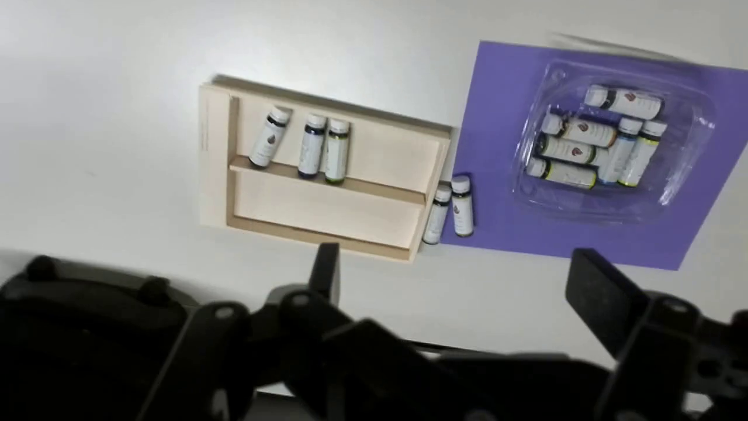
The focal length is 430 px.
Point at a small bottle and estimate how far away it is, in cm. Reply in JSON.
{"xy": [271, 135], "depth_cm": 50.1}
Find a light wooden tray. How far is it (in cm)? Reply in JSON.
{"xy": [364, 214], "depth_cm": 56.6}
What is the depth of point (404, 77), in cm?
48.1
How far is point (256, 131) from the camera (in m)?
0.51
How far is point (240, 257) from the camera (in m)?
0.61
